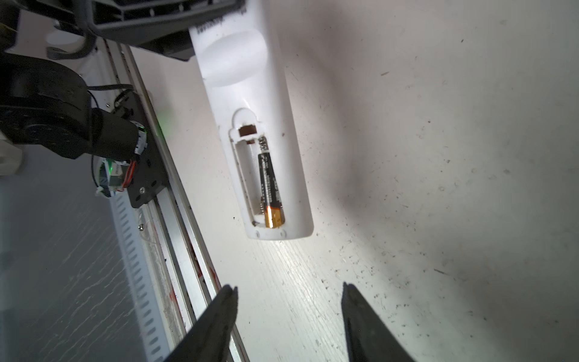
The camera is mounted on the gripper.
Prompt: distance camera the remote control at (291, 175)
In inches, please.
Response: It's about 4.7 in away.

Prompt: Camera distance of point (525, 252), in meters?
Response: It's 0.156 m away.

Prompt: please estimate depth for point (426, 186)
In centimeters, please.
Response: Estimated at 18.7 cm.

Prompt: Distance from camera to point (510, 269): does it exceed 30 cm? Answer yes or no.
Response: no

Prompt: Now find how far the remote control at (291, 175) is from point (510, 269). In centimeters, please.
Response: Close to 18.8 cm.

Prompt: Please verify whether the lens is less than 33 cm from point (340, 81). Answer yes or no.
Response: yes

